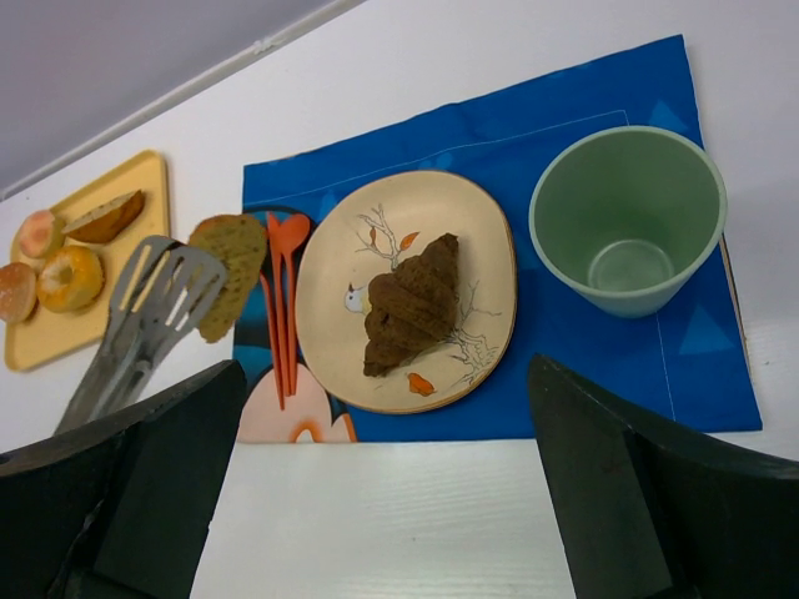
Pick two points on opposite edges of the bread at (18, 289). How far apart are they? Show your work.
Actual span ~ 7.8 cm
Opposite edges: (18, 262), (18, 321)
Apparent span = 321 - 262 = 59 px
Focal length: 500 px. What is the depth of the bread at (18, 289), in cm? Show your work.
Depth = focal length * actual span / apparent span = 500 * 7.8 / 59 = 66.1 cm
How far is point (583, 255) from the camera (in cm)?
34.3
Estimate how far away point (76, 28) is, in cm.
55.1
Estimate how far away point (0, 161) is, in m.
0.744
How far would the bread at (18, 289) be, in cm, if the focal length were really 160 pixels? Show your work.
Depth = focal length * actual span / apparent span = 160 * 7.8 / 59 = 21.2 cm
